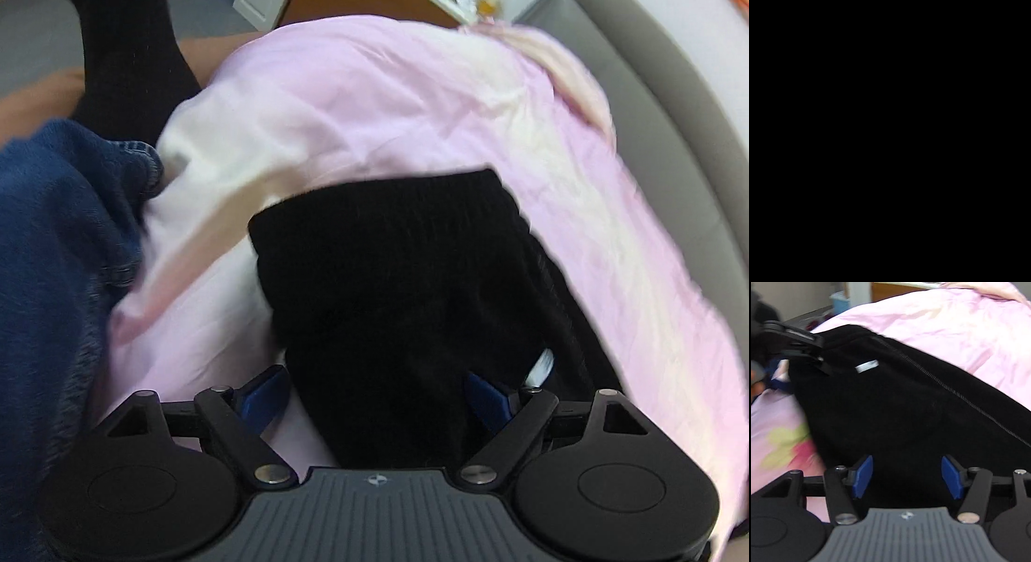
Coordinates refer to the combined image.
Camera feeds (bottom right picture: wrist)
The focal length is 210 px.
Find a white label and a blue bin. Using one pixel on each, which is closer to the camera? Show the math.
White label: at (867, 367), depth ≈ 30.6 cm
Blue bin: at (840, 301), depth ≈ 194.4 cm
Compare the depths: 30.6 < 194.4
Closer: white label
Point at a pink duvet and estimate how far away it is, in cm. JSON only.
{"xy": [1007, 339], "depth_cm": 44.3}
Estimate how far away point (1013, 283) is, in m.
0.893
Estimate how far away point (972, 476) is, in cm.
8.9
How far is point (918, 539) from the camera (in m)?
0.047
